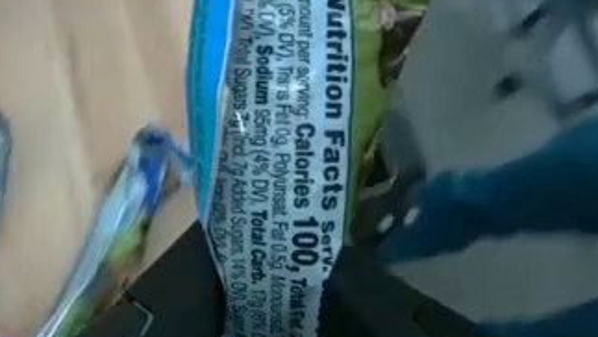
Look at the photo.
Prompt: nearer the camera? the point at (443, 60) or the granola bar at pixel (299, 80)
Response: the granola bar at pixel (299, 80)

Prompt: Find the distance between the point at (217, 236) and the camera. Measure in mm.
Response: approx. 84 millimeters

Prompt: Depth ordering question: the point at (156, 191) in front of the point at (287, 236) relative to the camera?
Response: no

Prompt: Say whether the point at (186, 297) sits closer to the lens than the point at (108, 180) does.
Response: yes

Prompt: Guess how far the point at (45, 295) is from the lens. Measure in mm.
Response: approx. 256 millimeters

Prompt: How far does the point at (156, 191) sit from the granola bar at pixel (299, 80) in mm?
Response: approx. 199 millimeters

